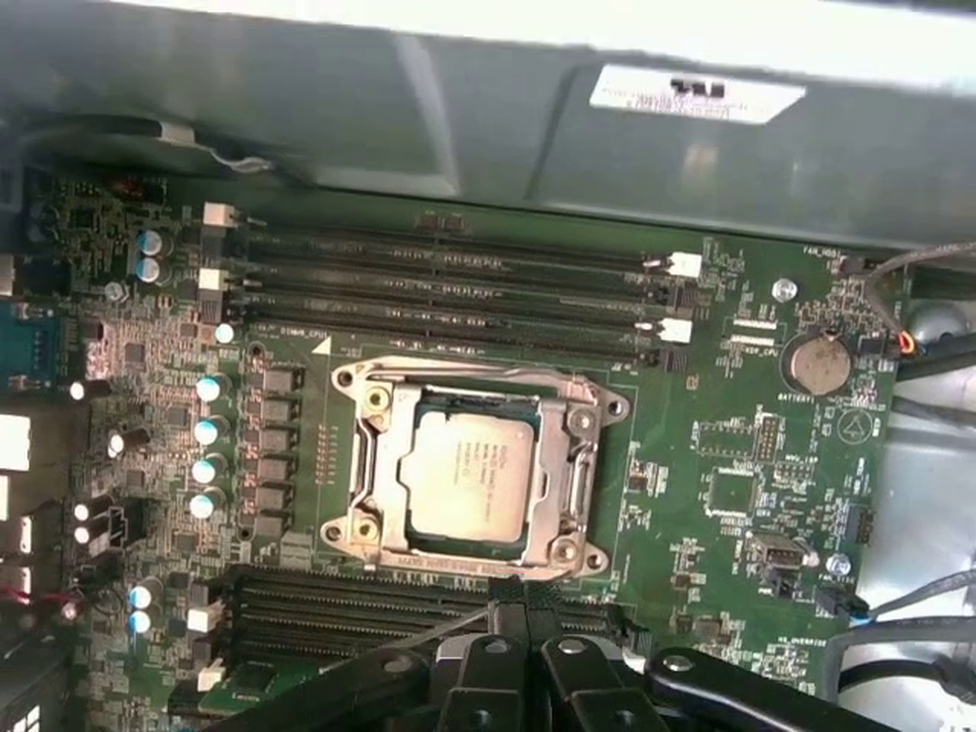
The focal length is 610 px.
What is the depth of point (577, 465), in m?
0.210
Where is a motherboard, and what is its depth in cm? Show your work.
Location: (371, 404)
Opposite edges: (86, 452), (879, 452)
Size in the image = 879 - 86 = 793 px
Physical size ≈ 28.8 cm
Distance from the camera = focal length × physical size / size in the image = 610 × 28.8 / 793 = 22.2 cm
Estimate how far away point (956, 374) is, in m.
0.229
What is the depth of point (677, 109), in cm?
10.1
